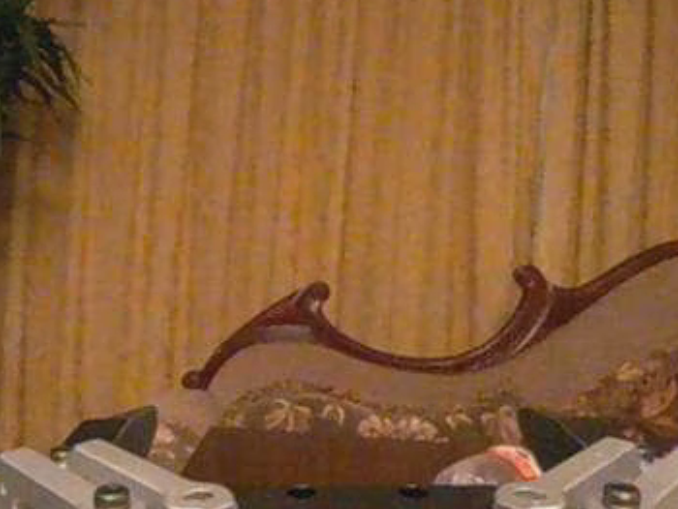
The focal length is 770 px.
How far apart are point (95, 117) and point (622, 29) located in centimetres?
178.7

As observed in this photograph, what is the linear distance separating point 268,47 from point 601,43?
110.9 centimetres

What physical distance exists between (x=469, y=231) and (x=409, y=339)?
1.369ft

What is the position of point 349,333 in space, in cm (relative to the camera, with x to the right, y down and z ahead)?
(3.3, 26.6, 256.6)

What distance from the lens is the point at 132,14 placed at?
8.268 ft

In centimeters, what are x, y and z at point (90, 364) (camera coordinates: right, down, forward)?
(-84.8, 37.6, 255.5)

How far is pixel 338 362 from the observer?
6.560 feet

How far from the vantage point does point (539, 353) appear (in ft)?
6.69

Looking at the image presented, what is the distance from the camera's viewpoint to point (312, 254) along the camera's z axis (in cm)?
256.5

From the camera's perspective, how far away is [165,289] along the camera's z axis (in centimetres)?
256.7

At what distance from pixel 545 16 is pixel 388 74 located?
55.6cm

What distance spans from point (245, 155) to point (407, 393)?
1.04 meters

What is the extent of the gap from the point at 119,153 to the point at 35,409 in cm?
91.6

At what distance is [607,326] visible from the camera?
6.594 feet

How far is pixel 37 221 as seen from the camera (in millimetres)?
2522

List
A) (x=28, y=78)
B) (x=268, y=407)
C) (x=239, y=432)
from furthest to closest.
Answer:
1. (x=28, y=78)
2. (x=268, y=407)
3. (x=239, y=432)

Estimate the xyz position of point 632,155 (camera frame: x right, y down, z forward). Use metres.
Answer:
(0.969, -0.328, 2.564)

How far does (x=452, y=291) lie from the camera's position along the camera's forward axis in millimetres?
2591

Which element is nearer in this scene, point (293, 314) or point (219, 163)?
point (293, 314)

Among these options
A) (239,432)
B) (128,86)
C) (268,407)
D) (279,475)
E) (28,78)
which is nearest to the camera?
(279,475)

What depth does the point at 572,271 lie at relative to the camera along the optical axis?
8.322ft

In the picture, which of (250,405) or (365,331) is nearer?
(250,405)

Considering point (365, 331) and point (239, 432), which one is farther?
point (365, 331)
